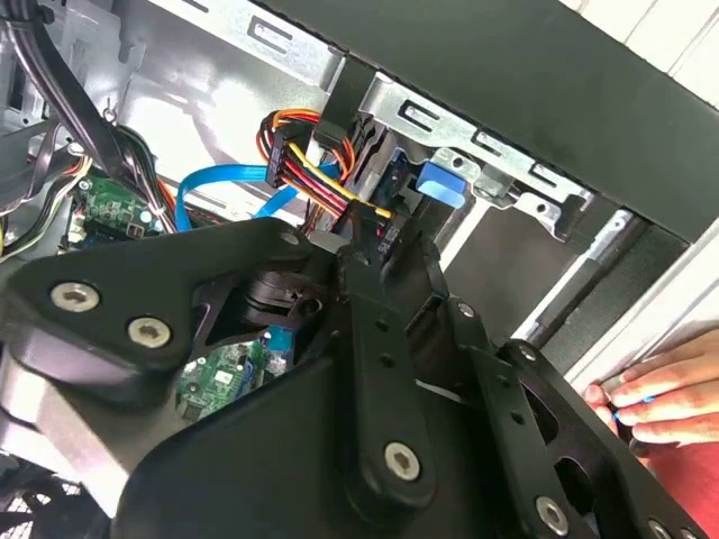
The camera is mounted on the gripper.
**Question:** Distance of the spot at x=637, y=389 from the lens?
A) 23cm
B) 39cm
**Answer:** B)

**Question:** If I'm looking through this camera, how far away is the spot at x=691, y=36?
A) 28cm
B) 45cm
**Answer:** A)

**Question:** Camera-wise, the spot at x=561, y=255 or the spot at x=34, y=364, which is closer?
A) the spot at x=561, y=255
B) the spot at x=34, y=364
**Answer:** B)

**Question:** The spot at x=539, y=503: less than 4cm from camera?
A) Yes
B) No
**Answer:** B)

